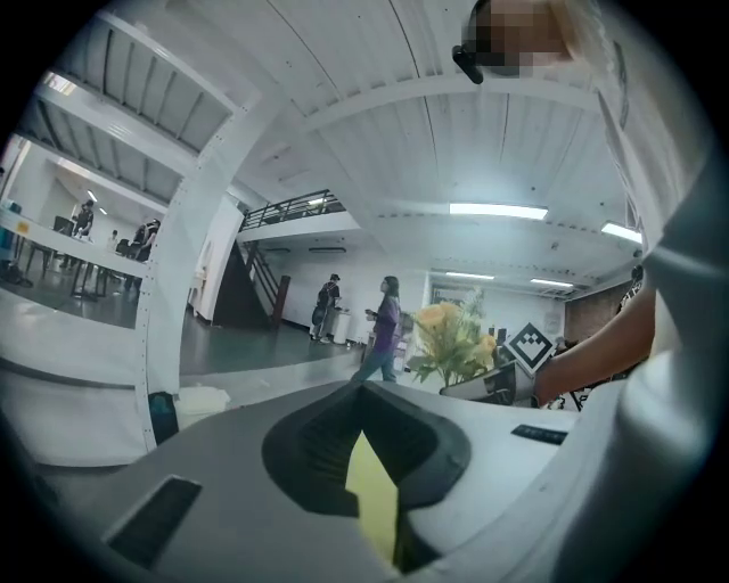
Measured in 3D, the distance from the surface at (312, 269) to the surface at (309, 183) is 3.85 m.
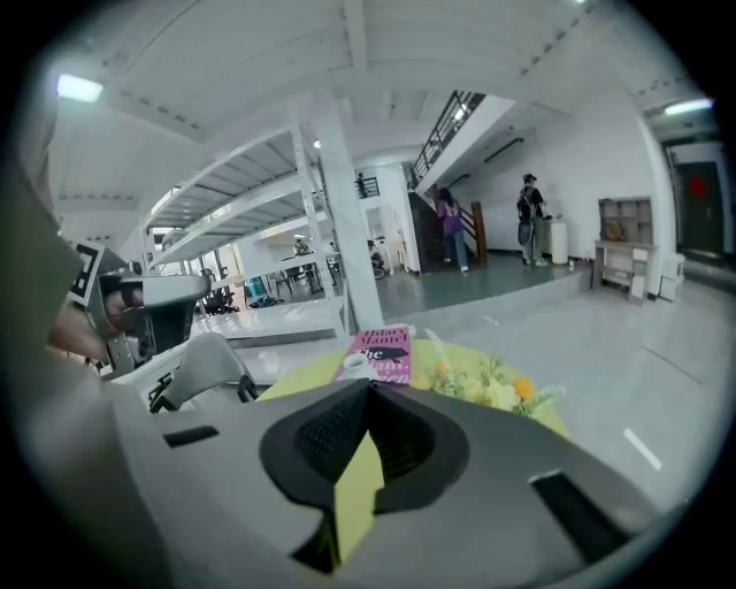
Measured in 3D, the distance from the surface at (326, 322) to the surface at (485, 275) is 2.60 m.
